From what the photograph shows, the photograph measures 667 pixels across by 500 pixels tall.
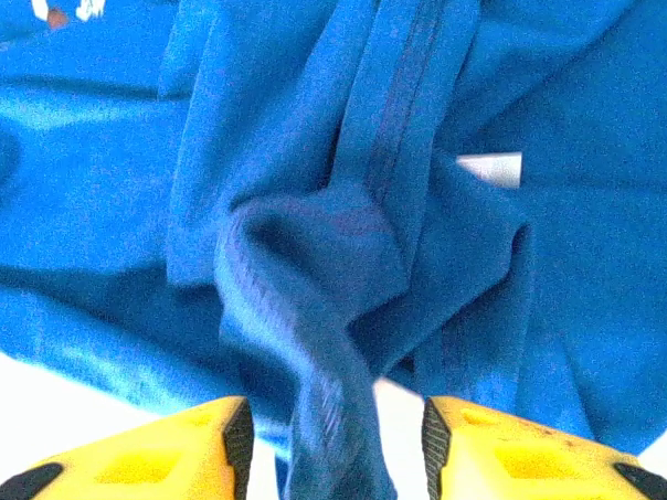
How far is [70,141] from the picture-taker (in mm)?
164

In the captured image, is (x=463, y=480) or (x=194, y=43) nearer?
(x=463, y=480)

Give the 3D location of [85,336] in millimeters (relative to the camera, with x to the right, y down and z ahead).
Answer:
(-84, 29, 146)

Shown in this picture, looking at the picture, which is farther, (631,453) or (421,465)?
(421,465)

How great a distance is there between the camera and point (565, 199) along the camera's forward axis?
14.6cm

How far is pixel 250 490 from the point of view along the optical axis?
0.607 feet

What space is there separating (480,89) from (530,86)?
18 mm

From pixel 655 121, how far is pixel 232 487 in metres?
0.165

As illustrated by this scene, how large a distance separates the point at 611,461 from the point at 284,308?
6.4cm

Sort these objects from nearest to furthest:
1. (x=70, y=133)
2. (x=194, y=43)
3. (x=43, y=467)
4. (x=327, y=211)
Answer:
(x=43, y=467) < (x=327, y=211) < (x=194, y=43) < (x=70, y=133)

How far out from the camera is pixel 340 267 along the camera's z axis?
11.7 cm

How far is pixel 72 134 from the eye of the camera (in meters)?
0.162

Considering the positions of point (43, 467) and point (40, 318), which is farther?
point (40, 318)

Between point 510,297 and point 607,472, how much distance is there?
69 millimetres

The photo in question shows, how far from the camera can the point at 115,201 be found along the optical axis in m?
0.168

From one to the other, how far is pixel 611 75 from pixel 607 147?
0.024 metres

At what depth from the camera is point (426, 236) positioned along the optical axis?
0.132 m

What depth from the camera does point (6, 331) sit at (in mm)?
157

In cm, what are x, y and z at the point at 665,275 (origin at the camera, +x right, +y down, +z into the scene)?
(10.9, 0.8, 14.1)

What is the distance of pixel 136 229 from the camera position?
0.545 feet

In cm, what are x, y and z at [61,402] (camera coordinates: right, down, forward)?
(-13.1, 7.4, 20.8)

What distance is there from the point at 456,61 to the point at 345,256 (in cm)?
6.7

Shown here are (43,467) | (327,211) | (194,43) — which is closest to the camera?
(43,467)
